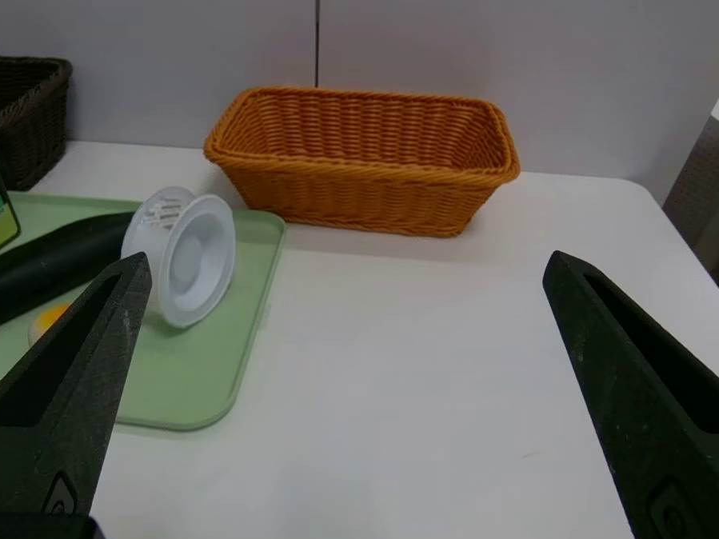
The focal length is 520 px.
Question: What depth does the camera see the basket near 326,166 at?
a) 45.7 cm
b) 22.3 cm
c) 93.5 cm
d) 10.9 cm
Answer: a

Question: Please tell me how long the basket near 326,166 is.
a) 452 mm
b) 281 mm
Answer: b

